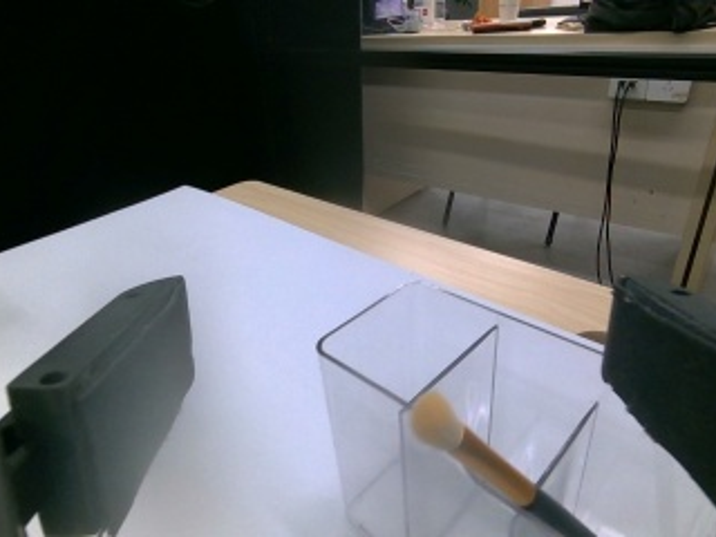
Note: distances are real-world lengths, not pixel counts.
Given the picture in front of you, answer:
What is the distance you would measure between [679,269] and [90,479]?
154.0 centimetres

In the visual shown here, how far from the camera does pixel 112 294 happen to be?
1.396 ft

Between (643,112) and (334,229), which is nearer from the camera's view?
(334,229)

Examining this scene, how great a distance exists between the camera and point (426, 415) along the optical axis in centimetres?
11.0

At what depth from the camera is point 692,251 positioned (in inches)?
50.01

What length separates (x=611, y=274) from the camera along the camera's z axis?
1.479 metres

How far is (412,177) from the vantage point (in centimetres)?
180.0

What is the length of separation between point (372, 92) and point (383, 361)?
5.519ft

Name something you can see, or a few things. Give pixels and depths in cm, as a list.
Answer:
- organizer [419, 370]: 22.5 cm
- tan-tipped brush [482, 455]: 11.9 cm

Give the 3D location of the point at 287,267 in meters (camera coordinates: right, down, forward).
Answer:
(-0.064, -0.001, 0.442)

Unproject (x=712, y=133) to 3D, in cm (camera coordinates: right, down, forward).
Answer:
(83.0, -31.7, 113.4)

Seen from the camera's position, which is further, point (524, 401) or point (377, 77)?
point (377, 77)

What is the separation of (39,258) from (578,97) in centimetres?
129.4

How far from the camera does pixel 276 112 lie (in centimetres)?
159.6

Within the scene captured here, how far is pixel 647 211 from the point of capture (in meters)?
1.304

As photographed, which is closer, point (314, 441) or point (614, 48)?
point (314, 441)

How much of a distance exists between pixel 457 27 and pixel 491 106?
1.199 feet

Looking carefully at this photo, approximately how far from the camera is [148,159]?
54.31 inches
